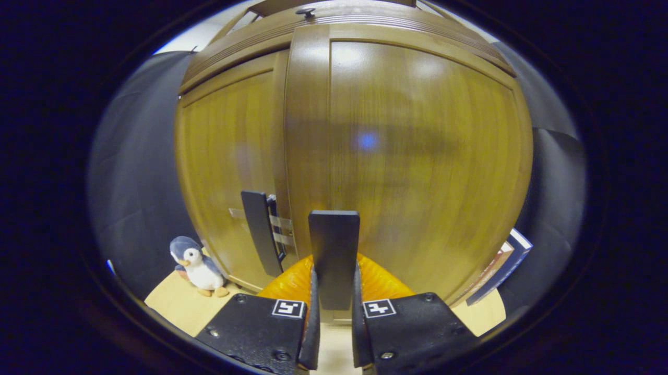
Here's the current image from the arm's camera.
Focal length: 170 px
Identify the one closer to the camera: the point at (216, 215) or the point at (278, 120). the point at (278, 120)
Find how much deeper the point at (383, 238) is than the point at (283, 108) in this image. ~0.9 inches
Which is further off, the point at (433, 136) or the point at (468, 247)? the point at (468, 247)
camera to the point at (357, 222) distance pls ~4.1 inches
